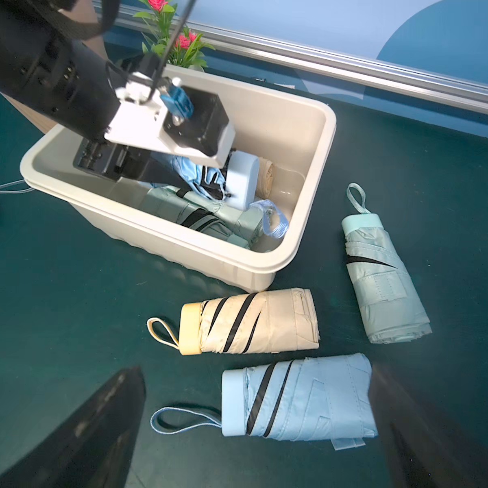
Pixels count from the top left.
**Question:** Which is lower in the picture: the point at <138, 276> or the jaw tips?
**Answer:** the jaw tips

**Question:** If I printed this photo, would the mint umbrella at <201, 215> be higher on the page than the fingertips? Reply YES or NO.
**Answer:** YES

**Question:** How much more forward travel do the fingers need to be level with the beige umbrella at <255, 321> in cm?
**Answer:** 17.6

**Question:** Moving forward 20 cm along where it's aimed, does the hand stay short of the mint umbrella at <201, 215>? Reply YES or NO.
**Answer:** YES

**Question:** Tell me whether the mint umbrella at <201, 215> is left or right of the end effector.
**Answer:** left

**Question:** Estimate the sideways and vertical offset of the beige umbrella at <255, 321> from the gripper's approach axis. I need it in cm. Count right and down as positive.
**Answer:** 0.2, 13.5

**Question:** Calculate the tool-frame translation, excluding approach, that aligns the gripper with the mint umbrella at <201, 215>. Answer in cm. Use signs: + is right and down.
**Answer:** -6.9, 5.2

